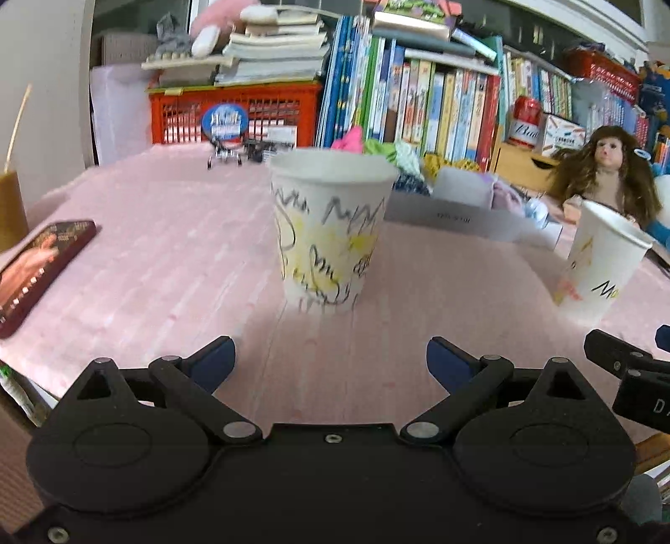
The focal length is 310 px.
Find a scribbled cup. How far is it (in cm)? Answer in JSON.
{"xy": [331, 228], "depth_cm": 15.9}
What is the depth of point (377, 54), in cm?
51.0
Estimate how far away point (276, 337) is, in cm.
17.4
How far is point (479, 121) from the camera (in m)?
0.561
